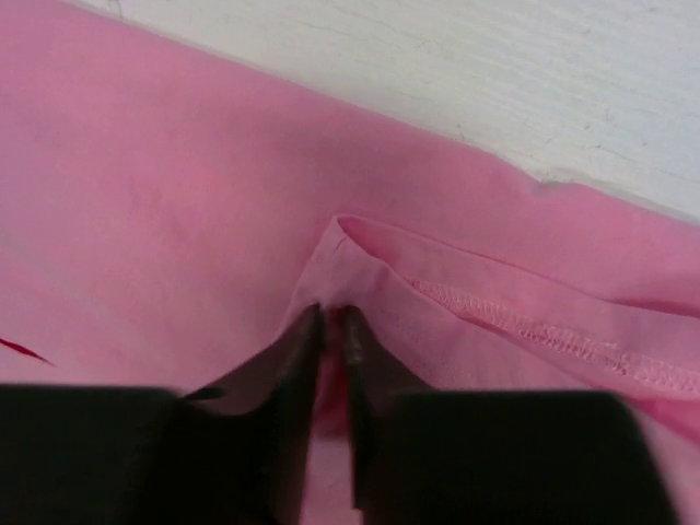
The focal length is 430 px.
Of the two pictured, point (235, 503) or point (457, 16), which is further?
point (457, 16)

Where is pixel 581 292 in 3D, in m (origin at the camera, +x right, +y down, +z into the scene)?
(0.080, 0.008, 0.147)

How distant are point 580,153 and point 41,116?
0.624 ft

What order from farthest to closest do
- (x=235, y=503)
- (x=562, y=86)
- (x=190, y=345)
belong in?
(x=190, y=345) > (x=562, y=86) > (x=235, y=503)

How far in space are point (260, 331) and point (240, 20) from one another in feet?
0.36

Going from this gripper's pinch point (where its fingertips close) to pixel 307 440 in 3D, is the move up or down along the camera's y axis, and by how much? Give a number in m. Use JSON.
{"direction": "down", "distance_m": 0.031}

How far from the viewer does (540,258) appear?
14.6 cm

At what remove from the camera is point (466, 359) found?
0.15 m

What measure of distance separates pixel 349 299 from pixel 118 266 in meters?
0.09

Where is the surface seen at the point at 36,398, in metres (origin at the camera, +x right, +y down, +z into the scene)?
(-0.025, 0.010, 0.034)

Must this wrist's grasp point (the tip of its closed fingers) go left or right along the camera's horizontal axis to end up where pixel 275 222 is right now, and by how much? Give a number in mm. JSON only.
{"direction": "left", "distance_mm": 21}

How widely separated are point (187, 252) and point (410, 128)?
91mm

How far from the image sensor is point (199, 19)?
0.476 ft

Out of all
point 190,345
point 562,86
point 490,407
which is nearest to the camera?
point 490,407

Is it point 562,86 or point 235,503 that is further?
point 562,86

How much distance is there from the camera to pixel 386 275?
15.0 centimetres

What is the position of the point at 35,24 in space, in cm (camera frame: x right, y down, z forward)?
(-11.1, -8.7, 15.0)

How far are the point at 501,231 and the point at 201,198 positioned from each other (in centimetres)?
10.6

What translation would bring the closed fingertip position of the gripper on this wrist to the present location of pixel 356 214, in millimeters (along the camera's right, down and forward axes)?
(8, -35, 0)

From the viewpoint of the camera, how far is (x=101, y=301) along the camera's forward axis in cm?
16.4

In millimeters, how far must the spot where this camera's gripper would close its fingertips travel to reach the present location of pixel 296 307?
14

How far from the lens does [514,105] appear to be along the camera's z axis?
0.452ft

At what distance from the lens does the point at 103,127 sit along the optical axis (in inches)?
6.04

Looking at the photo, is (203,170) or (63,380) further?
(63,380)

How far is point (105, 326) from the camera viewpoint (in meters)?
0.17

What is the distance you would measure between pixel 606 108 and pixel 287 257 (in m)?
0.12

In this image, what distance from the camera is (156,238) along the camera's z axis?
15.7cm
